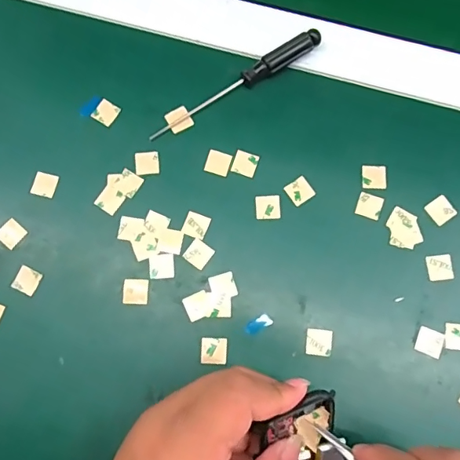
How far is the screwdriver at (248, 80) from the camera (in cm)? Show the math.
Opposite edges: (150, 140), (319, 33)
Real span across the line of sight ~ 13.4 cm
Span in pixels = sqrt((319 - 150)**2 + (140 - 33)**2) = 200 px
Focal length ~ 470 px
Distance = focal length * real span / span in pixels = 470 * 13.4 / 200 = 31.5 cm
